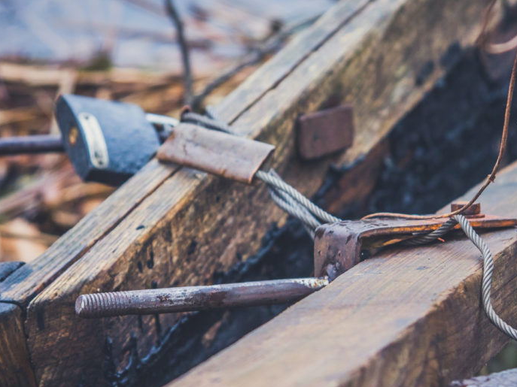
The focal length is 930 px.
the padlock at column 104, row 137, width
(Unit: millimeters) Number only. 54
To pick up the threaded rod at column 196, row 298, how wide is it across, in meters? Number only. 0.011
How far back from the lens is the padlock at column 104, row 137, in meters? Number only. 0.573
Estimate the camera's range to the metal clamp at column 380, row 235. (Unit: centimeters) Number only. 46.5
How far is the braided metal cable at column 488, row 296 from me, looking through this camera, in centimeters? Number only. 43.3
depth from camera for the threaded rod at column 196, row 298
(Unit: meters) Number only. 0.439
